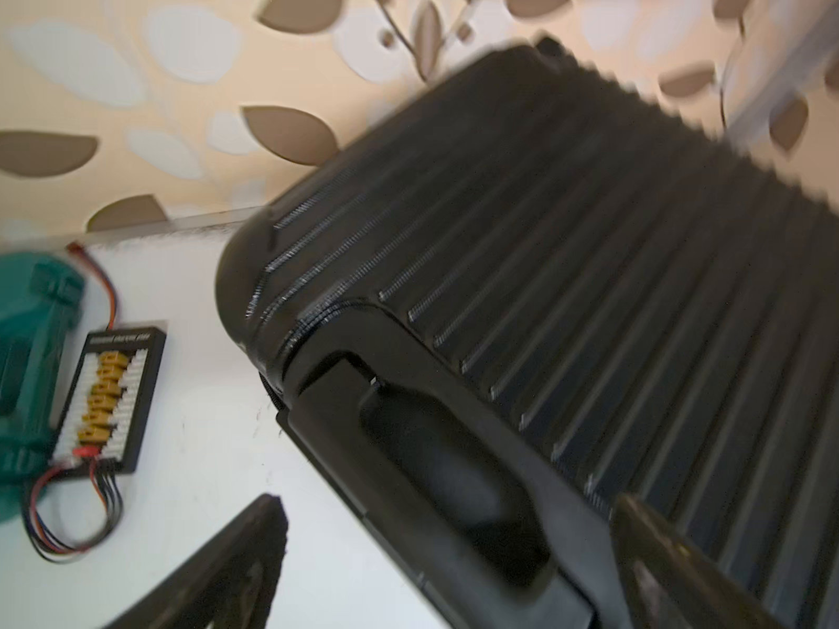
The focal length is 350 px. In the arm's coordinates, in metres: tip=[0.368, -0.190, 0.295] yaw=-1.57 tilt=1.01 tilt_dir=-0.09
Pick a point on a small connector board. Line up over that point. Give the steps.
Small connector board: at (110, 397)
Going straight down, the gripper lands at: (427, 519)
Gap right in the image ≈ -0.296 m
Gap up in the image ≈ 0.103 m
Image right, in the arm's axes = (cos(yaw), sin(yaw)) = (cos(-1.57), sin(-1.57)) = (0.001, -1.000)
Image up, in the arm's axes = (-sin(yaw), cos(yaw)) = (1.000, 0.001)
Move = gap right × image right + gap up × image up = -0.296 × (0.001, -1.000) + 0.103 × (1.000, 0.001) = (0.103, 0.296) m
Goal = tip + move = (0.368, -0.190) + (0.103, 0.296) = (0.471, 0.106) m
Distance to move = √(0.103² + 0.296²) = 0.313 m
Already lined up (within 0.02 m)? 0.313 ≥ 0.02, so no
